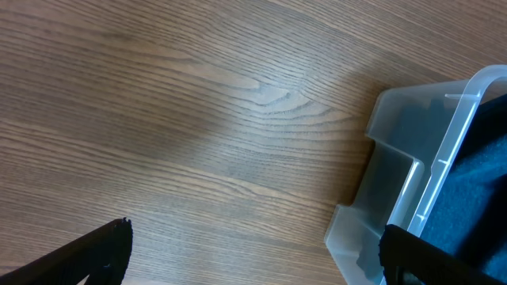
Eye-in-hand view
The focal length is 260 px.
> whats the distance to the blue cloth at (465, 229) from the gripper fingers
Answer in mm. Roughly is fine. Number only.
254
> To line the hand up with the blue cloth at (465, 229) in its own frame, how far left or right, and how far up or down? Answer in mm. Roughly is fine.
right: 201, down: 108
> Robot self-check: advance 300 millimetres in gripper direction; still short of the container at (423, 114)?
no
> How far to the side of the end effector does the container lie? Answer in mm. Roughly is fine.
right: 169
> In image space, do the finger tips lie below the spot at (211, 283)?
no
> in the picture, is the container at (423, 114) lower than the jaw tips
no
